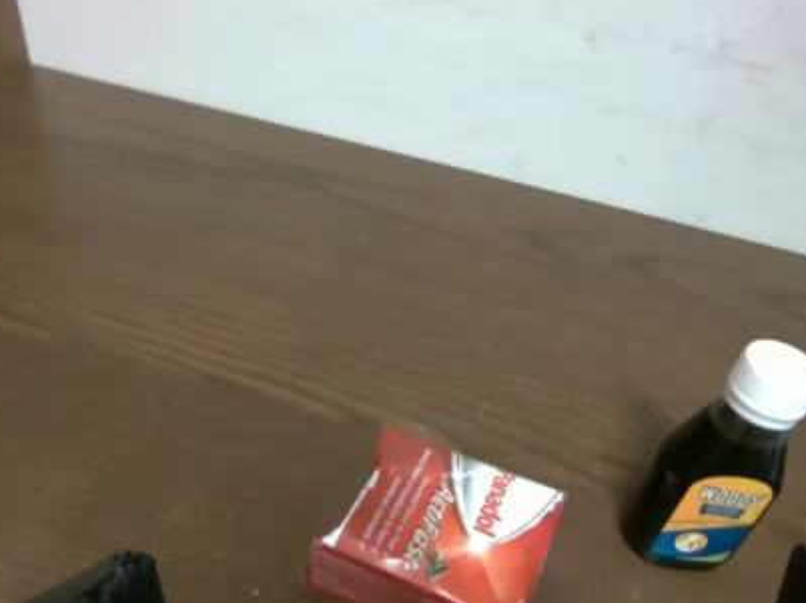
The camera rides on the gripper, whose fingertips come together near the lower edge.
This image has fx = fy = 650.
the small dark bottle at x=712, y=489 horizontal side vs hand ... right
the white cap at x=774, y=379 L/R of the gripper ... right
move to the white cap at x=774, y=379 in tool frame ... right by 0.115 m; down by 0.040 m; forward by 0.135 m
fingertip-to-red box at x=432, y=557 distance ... 0.153 m
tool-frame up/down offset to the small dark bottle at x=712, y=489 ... down by 0.093 m
